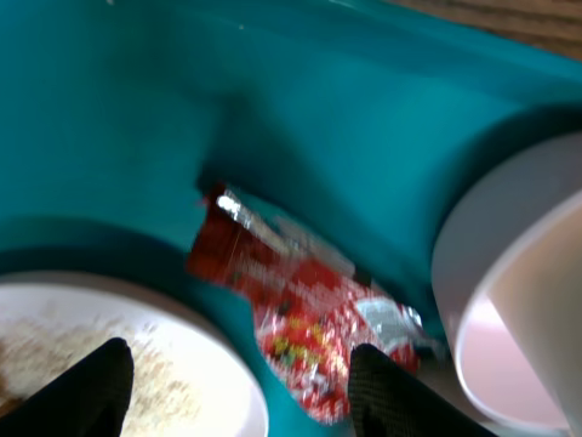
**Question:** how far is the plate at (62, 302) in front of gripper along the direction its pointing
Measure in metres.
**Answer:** 0.065

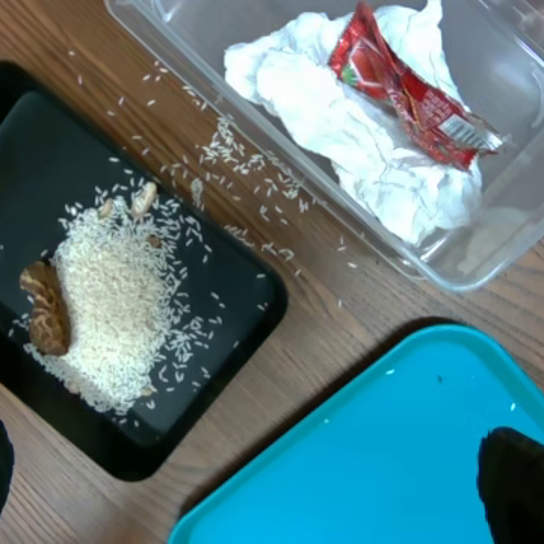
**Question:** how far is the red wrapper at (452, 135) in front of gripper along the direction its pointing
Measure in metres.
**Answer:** 0.239

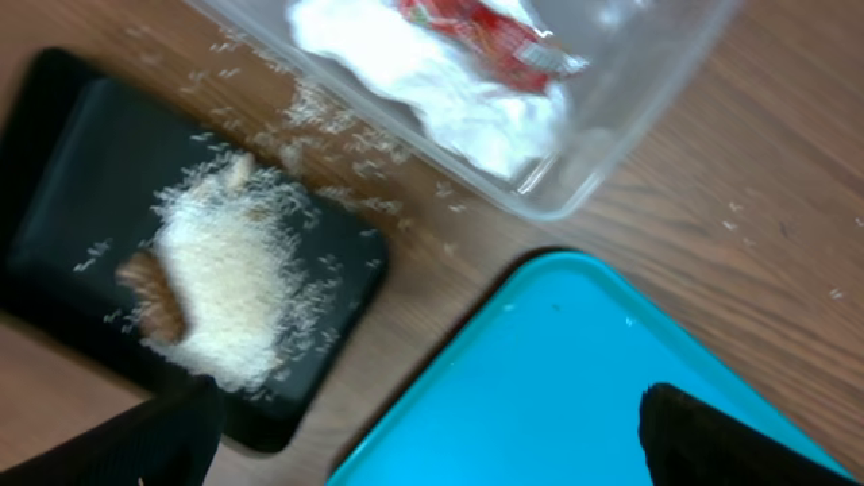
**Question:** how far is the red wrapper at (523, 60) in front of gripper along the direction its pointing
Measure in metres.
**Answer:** 0.216

